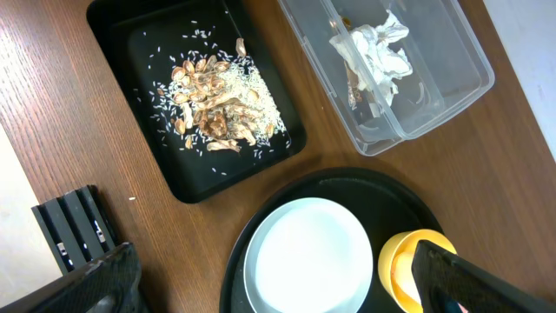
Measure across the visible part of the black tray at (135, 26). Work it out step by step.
Actual size ≈ 20.0 cm
Opposite edges: (131, 108), (262, 44)
Apparent size = sqrt((262 - 131)^2 + (108 - 44)^2) = 146 px
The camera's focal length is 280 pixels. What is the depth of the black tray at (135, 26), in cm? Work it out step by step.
Depth = focal length * actual size / apparent size = 280 * 20.0 / 146 = 38.4 cm
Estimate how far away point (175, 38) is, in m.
0.383
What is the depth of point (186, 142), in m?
0.374
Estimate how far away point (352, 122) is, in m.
0.439
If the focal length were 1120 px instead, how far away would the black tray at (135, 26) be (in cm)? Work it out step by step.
Depth = focal length * actual size / apparent size = 1120 * 20.0 / 146 = 153.4 cm
